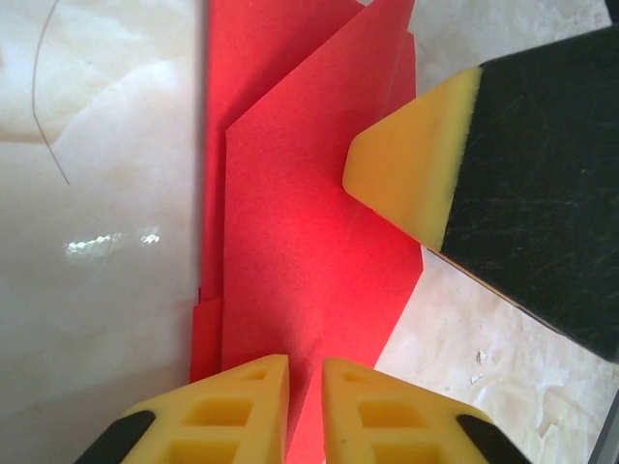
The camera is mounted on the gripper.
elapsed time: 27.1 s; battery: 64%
Operator: Is the camera more than 12 centimetres away from the surface at (488, 406)? Write 1 for yes and 0 for no.
Robot: 1
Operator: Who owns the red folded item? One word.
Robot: Unknown
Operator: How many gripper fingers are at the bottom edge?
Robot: Two fingers
Operator: So which is further, the surface at (345, 346) or the surface at (421, 382)?
Robot: The surface at (421, 382)
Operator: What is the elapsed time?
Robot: The elapsed time is 27.1 s.
Operator: Is the surface at (271, 96) farther from the camera than the surface at (544, 328)? Write 1 for yes and 0 for no.
Robot: 0
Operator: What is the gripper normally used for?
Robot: Grasping and holding objects
Operator: Give me the range from the camera to the sheet at (309, 243). I need it in cm. A rough figure will do. Write numbers in words.
Robot: Eleven centimetres
